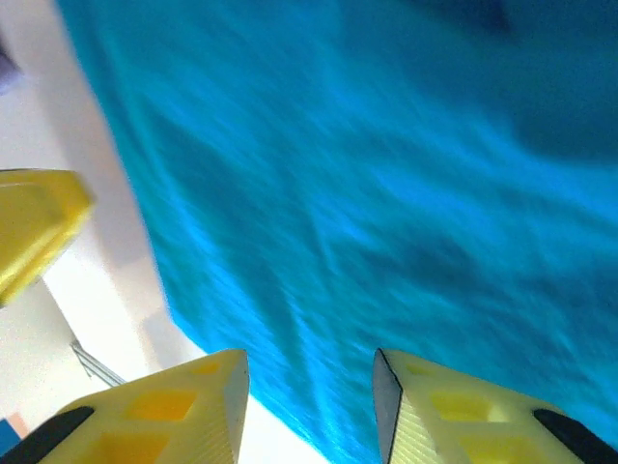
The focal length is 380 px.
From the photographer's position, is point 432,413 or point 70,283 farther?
point 70,283

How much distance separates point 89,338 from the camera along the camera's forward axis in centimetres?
55.3

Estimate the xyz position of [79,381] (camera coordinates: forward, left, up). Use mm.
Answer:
(677, 410, -269)

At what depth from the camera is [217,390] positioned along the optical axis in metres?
0.069

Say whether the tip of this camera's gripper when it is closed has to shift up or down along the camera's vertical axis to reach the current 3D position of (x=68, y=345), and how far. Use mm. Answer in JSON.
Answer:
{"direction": "down", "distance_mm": 163}

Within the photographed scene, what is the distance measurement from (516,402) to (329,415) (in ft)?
0.406

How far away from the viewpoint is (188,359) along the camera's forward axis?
339 mm

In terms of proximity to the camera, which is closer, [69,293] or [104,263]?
[104,263]

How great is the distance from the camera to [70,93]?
0.246m

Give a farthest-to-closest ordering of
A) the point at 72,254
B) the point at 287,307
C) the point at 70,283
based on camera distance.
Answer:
the point at 70,283
the point at 72,254
the point at 287,307

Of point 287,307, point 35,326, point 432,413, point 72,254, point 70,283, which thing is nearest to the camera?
point 432,413

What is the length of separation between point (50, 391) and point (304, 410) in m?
0.654

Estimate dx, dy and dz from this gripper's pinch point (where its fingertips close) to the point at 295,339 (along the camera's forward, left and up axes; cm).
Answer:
(7.0, 0.6, -1.3)

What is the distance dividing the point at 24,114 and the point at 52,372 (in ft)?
1.670

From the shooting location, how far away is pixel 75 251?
1.302ft

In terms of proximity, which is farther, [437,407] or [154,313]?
[154,313]

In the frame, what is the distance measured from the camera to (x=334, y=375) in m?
0.160

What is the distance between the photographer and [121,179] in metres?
0.257

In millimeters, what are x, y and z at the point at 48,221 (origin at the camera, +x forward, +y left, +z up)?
(120, 82, 3)

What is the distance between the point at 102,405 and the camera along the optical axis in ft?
0.210

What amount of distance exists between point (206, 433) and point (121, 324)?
41.0 cm

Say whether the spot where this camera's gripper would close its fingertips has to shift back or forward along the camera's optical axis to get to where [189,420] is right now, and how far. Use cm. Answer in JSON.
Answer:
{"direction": "back", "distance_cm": 3.4}

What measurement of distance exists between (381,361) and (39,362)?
726 mm

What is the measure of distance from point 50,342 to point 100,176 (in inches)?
19.70

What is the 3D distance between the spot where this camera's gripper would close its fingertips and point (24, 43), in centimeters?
29.6

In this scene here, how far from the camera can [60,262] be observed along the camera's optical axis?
0.455m

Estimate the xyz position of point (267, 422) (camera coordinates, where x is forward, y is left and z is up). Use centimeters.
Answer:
(29.8, 3.1, -15.1)
